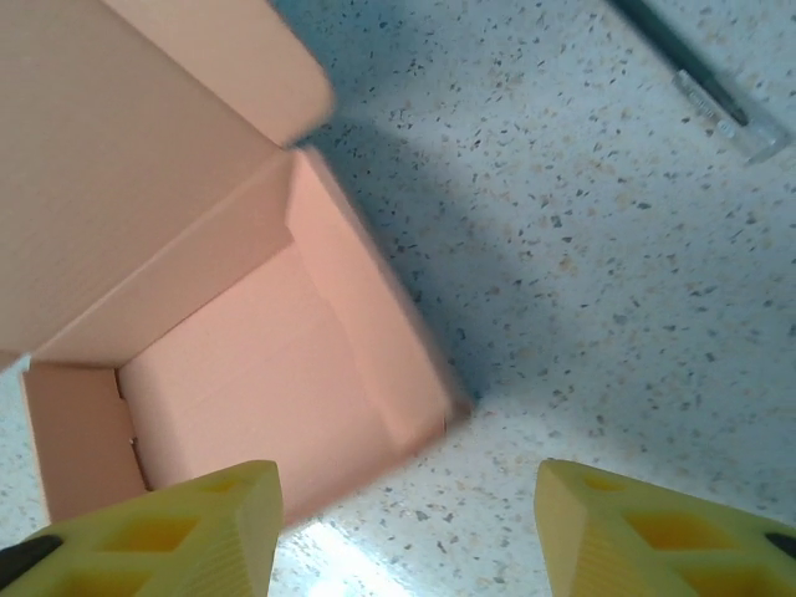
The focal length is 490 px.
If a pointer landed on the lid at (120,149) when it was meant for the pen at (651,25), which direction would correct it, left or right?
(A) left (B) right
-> B
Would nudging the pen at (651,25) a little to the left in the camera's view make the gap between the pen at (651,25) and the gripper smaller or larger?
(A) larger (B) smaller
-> B
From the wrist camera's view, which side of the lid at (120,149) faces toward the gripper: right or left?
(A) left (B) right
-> B
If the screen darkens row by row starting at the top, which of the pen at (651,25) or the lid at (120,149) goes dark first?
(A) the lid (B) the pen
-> B
